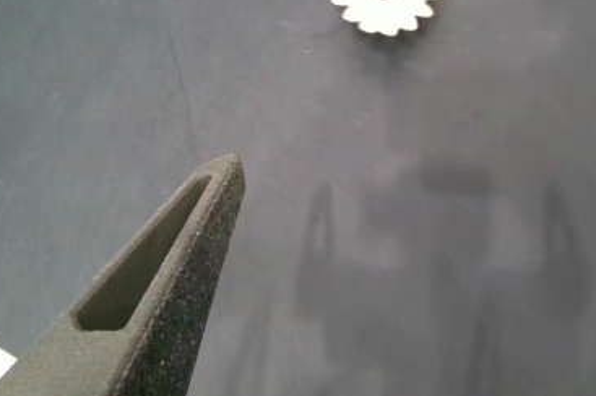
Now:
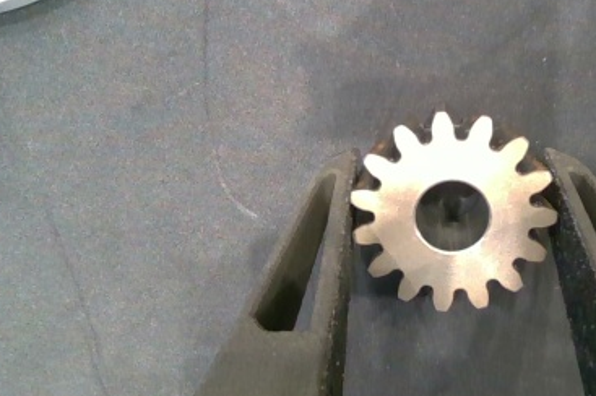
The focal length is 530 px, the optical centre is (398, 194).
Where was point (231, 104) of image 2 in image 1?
out of view
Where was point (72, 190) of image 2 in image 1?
[184, 19]
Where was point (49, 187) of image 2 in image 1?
[171, 18]
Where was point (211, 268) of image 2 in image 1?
[260, 59]
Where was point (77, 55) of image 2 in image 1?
out of view
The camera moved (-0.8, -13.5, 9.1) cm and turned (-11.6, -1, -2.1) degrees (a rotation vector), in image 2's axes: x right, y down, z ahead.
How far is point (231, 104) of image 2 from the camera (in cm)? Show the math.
Same point in image 1: out of view, so can't triangulate
Depth by eye ≈ 12.9 cm
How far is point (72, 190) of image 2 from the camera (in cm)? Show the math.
Same point in image 1: (184, 19)
Lens distortion: small
Corrected for the turn = (184, 19) rotated by (11.6, 1, 2.1) degrees = (184, -117)
Parallax in y = -117 - 190 = -307 px
Pixels from centre = -117 - 194 = -311 px
Depth = (focal length · move down - pixels from centre · move ahead) / parallax = (530 · (-13.5) - (-311) · 9.1) / (-307) = (-7155 - (-2830.1)) / (-307) = -4324.9 / (-307) = 14.1 cm
